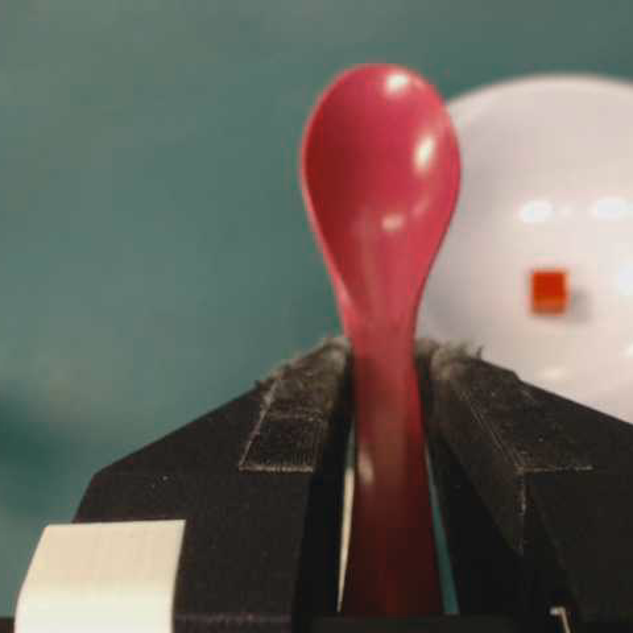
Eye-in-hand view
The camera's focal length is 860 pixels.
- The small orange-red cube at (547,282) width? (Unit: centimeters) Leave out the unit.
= 1.4
